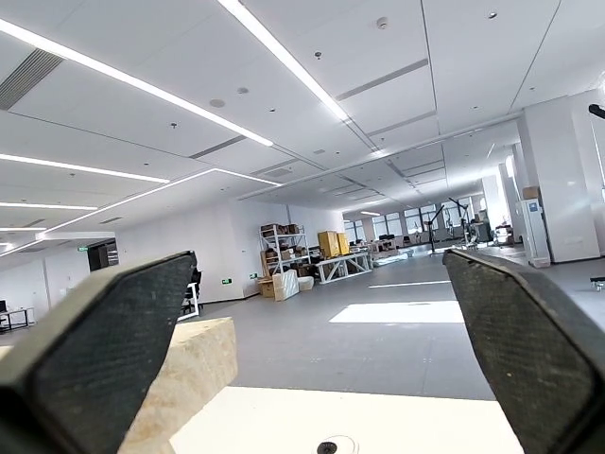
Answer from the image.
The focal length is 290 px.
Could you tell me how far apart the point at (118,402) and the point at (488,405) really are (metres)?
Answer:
About 0.474 m, straight-line.
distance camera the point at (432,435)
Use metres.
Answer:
0.356 m or so.
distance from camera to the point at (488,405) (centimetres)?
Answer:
It's roughly 39.4 cm from the lens.
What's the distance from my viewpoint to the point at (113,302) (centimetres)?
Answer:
It's 6.1 cm away.
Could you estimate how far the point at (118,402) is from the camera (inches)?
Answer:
2.4 in from the camera.
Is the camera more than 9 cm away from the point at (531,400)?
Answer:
no
